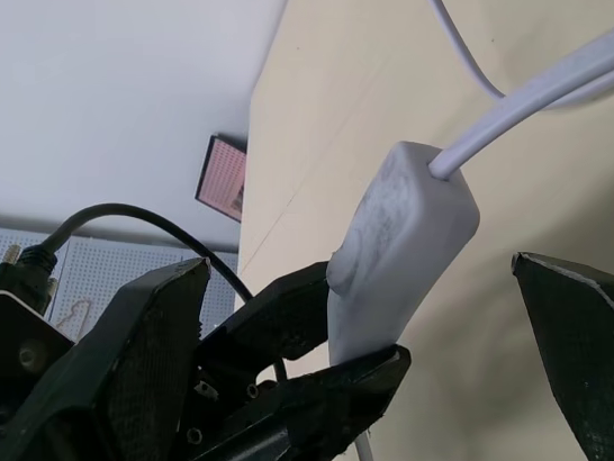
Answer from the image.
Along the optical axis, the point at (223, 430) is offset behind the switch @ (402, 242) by 3.1cm.
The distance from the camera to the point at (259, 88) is 73.4cm.
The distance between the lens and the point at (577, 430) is 7.6cm.
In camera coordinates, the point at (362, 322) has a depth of 10.5cm.
